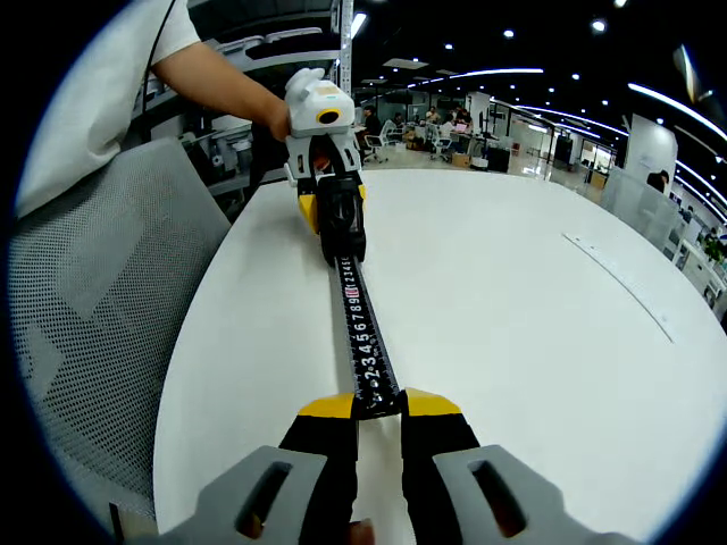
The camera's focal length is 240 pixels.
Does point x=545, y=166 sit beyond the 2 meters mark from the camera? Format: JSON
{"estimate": true}
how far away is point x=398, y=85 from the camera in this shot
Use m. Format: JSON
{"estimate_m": 4.42}
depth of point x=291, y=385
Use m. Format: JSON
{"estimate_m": 0.15}
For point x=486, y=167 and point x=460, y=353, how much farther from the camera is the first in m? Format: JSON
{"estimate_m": 3.62}
